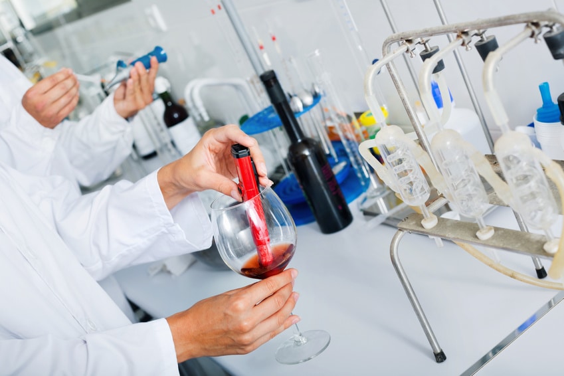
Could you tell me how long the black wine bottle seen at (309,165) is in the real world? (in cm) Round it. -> The longest measurement of the black wine bottle seen at (309,165) is around 29 cm.
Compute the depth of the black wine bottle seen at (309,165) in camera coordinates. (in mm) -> The black wine bottle seen at (309,165) has a depth from the camera of 1329 mm.
